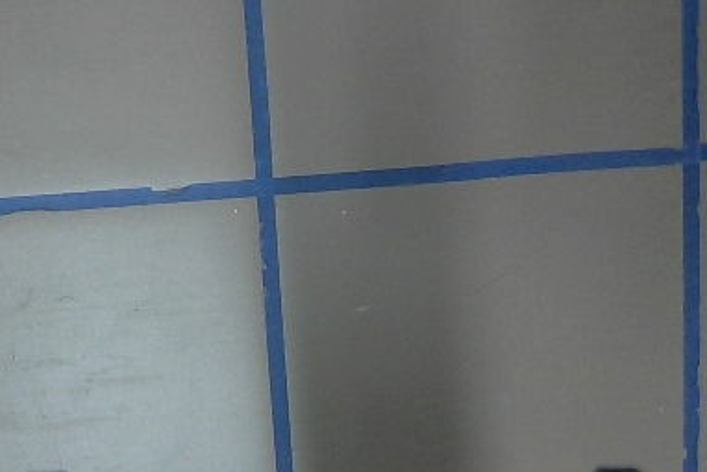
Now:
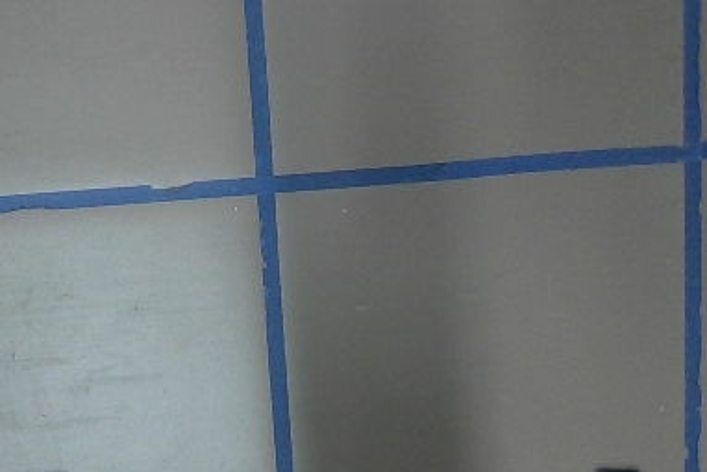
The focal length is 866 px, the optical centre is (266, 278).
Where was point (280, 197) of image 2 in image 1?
[279, 199]
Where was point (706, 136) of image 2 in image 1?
[704, 138]
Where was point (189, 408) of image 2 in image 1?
[189, 409]
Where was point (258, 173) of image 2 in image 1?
[257, 175]
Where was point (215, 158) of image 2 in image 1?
[215, 160]
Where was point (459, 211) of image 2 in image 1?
[459, 213]
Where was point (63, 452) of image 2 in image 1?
[63, 453]
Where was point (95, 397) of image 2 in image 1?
[95, 398]
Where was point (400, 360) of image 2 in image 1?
[400, 361]
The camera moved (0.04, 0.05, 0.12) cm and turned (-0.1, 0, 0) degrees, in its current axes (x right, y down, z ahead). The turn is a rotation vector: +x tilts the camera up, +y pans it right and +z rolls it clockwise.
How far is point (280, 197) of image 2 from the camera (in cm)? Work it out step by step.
Same point in image 1: (279, 199)
Lens distortion: small
With the camera's turn undone = (279, 199) rotated by (0.1, 0, 0) degrees = (279, 197)
Parallax in x = 279 - 280 = -1 px, too small to triangulate
Estimated depth ≈ 47.8 cm
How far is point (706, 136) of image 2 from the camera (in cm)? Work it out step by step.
Same point in image 1: (704, 138)
Lens distortion: small
With the camera's turn undone = (704, 138) rotated by (0.1, 0, 0) degrees = (704, 136)
Parallax in x = 704 - 706 = -2 px, too small to triangulate
Estimated depth ≈ 47.6 cm
